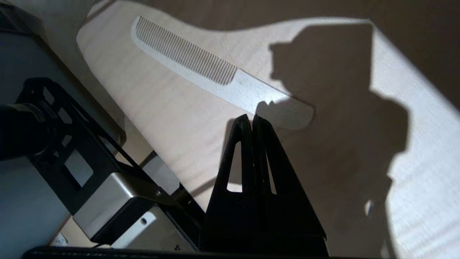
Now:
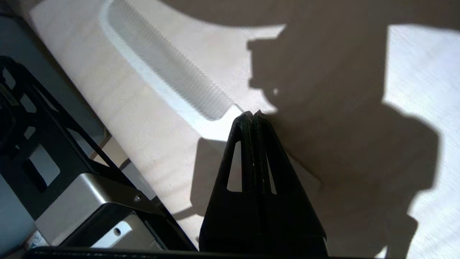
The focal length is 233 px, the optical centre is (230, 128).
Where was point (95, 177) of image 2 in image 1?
[123, 175]
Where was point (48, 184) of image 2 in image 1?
[82, 184]
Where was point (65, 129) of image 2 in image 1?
[97, 136]
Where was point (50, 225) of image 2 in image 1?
[87, 217]
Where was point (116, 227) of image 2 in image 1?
[143, 217]
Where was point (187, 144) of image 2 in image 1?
[204, 140]
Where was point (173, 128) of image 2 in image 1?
[193, 129]
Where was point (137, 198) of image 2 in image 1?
[158, 193]
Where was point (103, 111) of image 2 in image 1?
[139, 120]
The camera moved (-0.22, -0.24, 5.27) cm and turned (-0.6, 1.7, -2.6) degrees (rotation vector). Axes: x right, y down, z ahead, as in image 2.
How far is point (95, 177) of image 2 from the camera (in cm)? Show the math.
Match in image 1: (123, 175)
Lens distortion: small
With the camera's turn undone = (123, 175) rotated by (0.6, -1.7, 2.6) degrees = (113, 168)
Disparity in x = 113 − 95 = 18 px
Pixels from centre = 113 − 230 = -117 px
Depth = (focal length × move right − pixels from centre × move ahead) ÷ disparity = (233 × (-0.22) − (-117) × 5.27) ÷ 18 = (-51.26 − (-616.59)) ÷ 18 = 565.33 ÷ 18 = 31.4 cm
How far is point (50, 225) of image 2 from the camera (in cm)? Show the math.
Match in image 1: (87, 217)
Lens distortion: small
With the camera's turn undone = (87, 217) rotated by (0.6, -1.7, 2.6) degrees = (74, 209)
Disparity in x = 74 − 50 = 24 px
Pixels from centre = 74 − 230 = -156 px
Depth = (focal length × move right − pixels from centre × move ahead) ÷ disparity = (233 × (-0.22) − (-156) × 5.27) ÷ 24 = (-51.26 − (-822.12)) ÷ 24 = 770.86 ÷ 24 = 32.1 cm
